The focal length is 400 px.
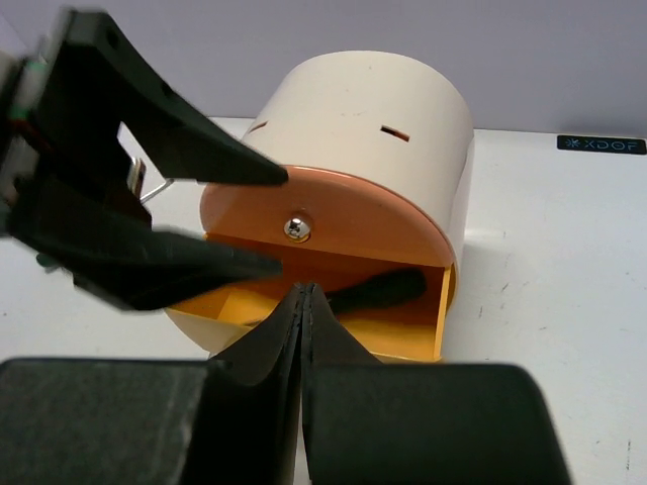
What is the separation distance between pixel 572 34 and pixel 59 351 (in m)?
0.785

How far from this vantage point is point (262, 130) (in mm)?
313

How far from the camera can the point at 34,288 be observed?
24.14 inches

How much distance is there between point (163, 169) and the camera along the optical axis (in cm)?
22.7

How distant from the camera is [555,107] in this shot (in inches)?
22.39

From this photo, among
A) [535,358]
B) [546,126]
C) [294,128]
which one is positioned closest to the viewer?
[294,128]

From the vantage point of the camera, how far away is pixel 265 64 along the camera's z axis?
674 mm

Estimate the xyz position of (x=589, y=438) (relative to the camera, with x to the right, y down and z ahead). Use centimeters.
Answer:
(23.9, 17.1, 35.2)

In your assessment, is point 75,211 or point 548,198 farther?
point 548,198

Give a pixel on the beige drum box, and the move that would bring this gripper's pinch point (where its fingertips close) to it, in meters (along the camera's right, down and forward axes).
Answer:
(364, 111), offset (0.037, -0.120, 0.150)

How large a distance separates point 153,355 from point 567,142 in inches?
25.60

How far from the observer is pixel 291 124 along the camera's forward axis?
30.3 cm

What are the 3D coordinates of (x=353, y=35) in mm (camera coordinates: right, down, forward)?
(44, -316, 584)

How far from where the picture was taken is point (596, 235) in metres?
0.476

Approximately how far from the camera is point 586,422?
0.359 meters

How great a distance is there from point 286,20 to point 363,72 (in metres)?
0.347

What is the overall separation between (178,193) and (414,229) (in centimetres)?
52.8

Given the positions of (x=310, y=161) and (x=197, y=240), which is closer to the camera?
(x=197, y=240)
